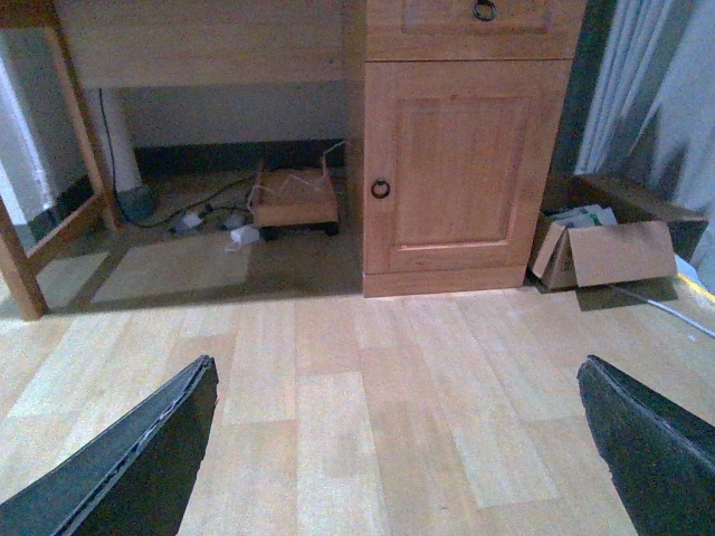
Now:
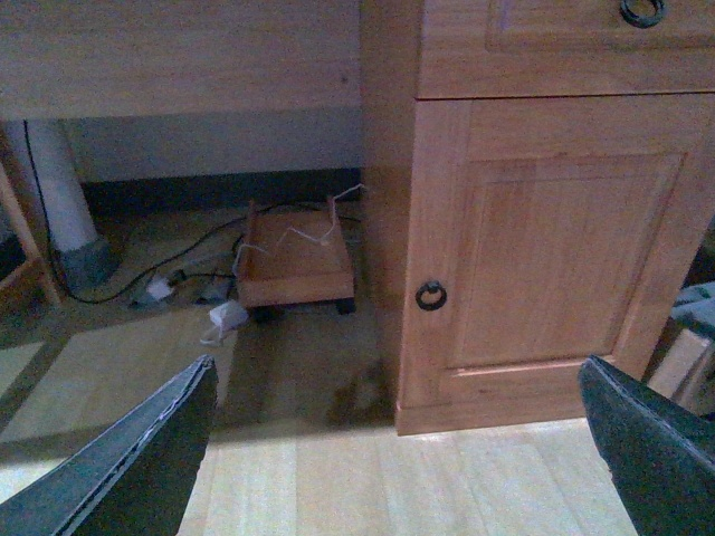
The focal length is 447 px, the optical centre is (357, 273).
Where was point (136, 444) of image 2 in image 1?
on the gripper
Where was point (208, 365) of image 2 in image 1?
on the gripper
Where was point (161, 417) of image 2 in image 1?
on the gripper
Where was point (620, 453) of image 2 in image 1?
on the gripper
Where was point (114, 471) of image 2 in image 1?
on the gripper
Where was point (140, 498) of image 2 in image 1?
on the gripper
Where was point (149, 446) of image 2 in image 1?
on the gripper
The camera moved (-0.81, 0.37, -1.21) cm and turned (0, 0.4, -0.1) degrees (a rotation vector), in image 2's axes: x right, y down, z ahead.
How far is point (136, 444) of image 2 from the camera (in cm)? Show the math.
In image 1: it moves with the camera, so can't triangulate
Estimated depth ≈ 7.1 cm
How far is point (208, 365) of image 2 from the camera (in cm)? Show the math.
In image 1: it moves with the camera, so can't triangulate
Estimated depth ≈ 9.6 cm
